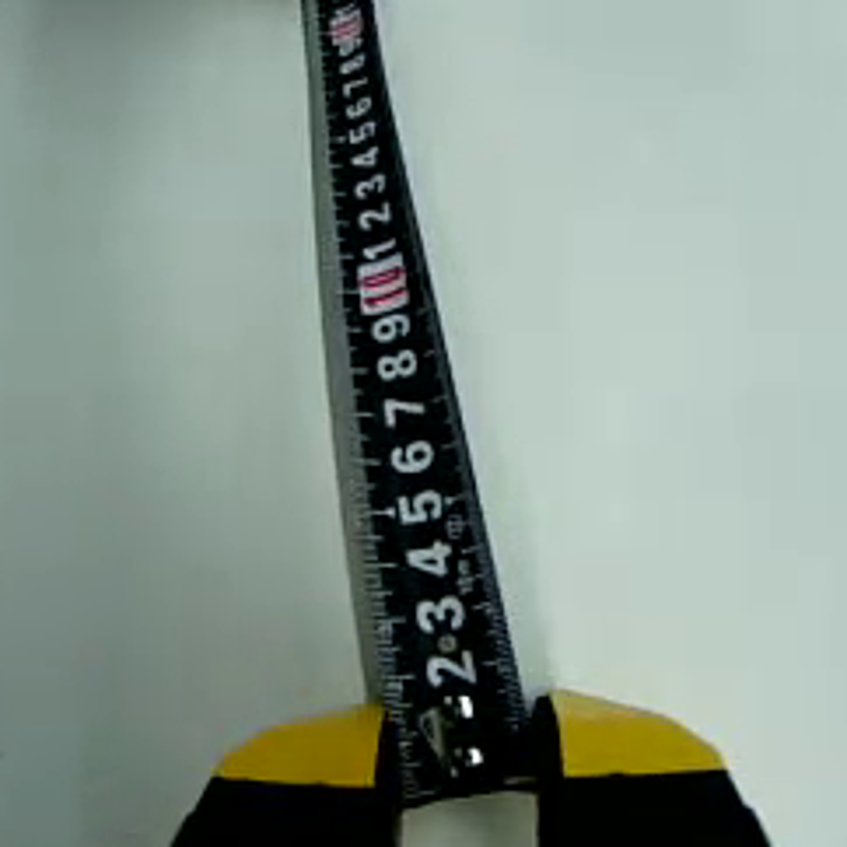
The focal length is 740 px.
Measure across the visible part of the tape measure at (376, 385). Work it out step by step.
True size ≈ 2.5 cm
Edges: (333, 395), (449, 370)
Apparent size = √((449 − 333)² + (395 − 370)²) = 119 px
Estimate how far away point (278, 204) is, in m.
0.185
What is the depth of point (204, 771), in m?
0.121
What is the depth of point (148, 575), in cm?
14.0
